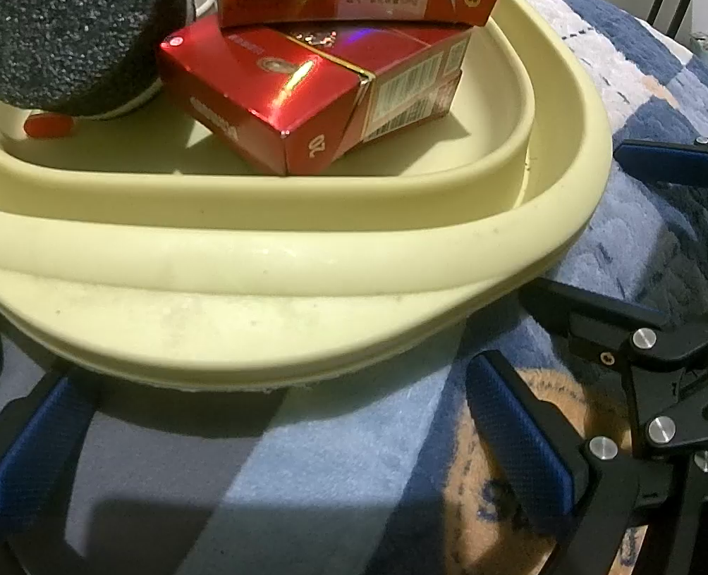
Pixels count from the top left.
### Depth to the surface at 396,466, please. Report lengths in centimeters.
9.5

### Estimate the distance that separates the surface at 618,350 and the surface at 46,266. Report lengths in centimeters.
13.3

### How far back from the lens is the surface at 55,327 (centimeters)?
6.2

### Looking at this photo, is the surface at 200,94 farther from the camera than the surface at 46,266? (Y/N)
Y

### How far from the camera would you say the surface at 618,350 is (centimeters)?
9.8

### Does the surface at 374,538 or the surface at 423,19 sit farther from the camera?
surface at 423,19

